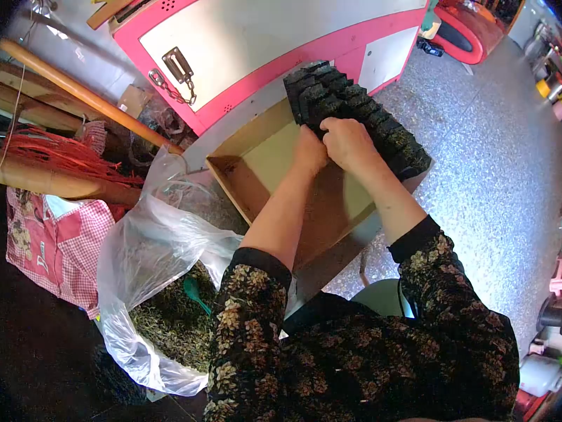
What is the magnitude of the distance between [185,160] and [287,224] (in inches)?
14.19

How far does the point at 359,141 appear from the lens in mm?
287

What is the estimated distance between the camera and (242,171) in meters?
0.465

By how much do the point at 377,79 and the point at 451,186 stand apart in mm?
736

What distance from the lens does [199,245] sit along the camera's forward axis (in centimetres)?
32.0

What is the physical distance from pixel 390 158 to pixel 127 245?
52.5cm

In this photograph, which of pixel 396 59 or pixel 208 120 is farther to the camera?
pixel 396 59

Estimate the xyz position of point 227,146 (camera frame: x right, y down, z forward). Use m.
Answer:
(-0.108, -0.130, 0.413)

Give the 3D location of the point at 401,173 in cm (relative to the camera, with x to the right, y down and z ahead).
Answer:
(20.9, -6.5, 33.0)

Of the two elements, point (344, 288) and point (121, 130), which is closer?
point (121, 130)

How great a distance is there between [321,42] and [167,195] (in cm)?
60.6

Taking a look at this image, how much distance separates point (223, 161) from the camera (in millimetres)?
471

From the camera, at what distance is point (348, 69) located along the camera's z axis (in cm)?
67.2

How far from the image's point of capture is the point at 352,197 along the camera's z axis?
437 millimetres

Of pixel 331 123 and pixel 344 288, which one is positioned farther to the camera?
pixel 344 288

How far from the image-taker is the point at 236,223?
1.236 ft

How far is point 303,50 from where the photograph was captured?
1.651 ft

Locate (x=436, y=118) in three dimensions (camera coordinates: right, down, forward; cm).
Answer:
(100.1, -59.7, 102.7)

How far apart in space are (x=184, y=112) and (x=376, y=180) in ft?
1.390

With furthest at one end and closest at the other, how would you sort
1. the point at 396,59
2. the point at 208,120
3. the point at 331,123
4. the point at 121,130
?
the point at 396,59 > the point at 121,130 > the point at 208,120 > the point at 331,123

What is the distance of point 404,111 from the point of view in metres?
1.053

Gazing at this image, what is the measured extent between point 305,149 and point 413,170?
197 mm

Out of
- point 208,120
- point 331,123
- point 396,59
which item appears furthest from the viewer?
point 396,59
